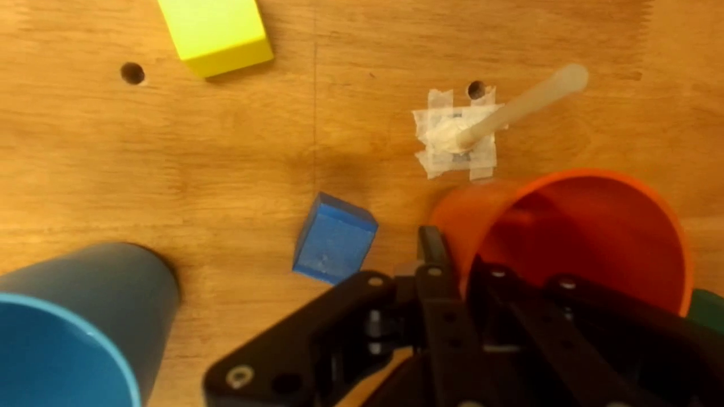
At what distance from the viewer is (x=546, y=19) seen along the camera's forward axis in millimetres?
203

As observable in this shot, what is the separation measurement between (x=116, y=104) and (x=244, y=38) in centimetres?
7.2

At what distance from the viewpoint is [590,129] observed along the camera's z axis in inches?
8.65

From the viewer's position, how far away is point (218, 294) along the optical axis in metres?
0.214

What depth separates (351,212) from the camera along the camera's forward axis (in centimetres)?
18.9

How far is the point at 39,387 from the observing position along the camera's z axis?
17.0cm

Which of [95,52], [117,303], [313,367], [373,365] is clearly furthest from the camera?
[95,52]

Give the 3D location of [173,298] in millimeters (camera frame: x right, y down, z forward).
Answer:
(-88, 44, 194)

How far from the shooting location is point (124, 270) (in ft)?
0.549

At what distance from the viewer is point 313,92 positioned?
19.7 cm

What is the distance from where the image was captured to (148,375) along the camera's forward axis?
14.1cm

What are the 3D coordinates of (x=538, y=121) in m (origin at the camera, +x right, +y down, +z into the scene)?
(0.091, -0.042, 0.215)

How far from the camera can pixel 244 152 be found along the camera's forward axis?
19.9 cm

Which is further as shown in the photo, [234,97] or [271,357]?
[234,97]

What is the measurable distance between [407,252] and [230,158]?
102 millimetres

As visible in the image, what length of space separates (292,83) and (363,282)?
11.4cm

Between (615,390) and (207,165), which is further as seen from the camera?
(207,165)

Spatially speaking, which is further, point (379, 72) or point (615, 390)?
point (379, 72)

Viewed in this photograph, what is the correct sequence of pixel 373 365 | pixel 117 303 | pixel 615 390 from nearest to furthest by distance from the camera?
1. pixel 615 390
2. pixel 373 365
3. pixel 117 303

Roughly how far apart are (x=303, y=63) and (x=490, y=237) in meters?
0.131

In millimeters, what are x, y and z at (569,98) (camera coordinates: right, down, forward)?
(106, -54, 214)

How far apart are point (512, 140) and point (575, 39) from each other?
0.057 metres

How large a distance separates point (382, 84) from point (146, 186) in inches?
4.79
